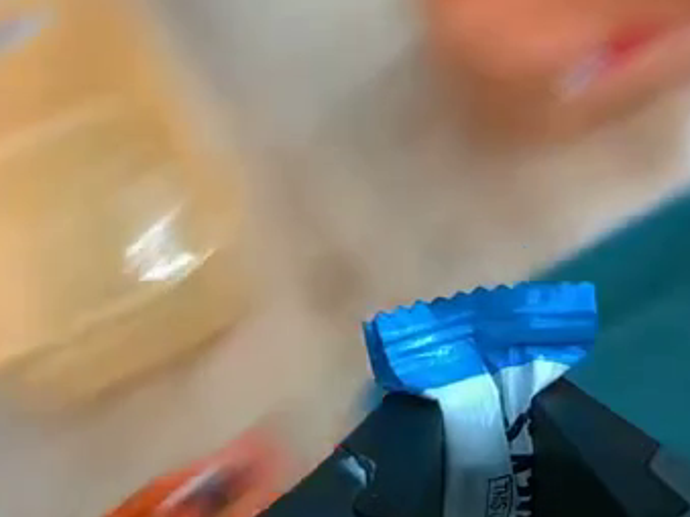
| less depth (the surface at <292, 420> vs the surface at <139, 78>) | surface at <292, 420> |
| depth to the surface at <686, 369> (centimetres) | 29.1 |
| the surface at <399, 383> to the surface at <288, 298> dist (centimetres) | 25.5 |
